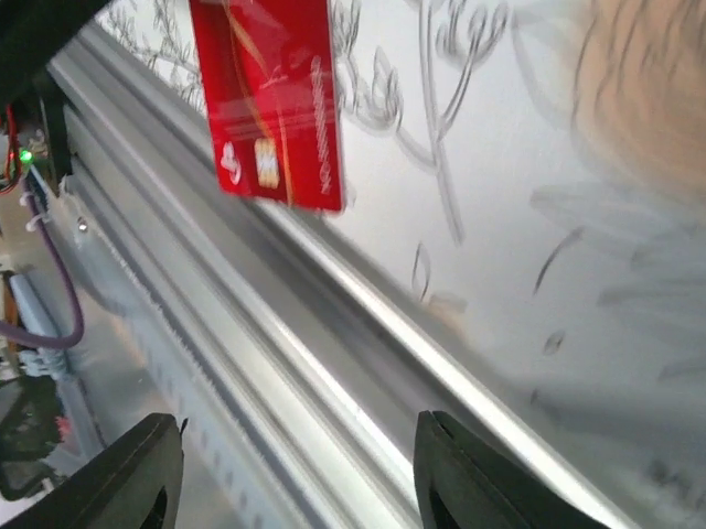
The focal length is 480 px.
Would the gripper still be short of the aluminium rail at (288, 332) after advancing 100 mm in the direction it points? Reply YES or NO.
NO
how much left or right till im lined up with the aluminium rail at (288, 332)
(Unit: millimetres)
5 mm left
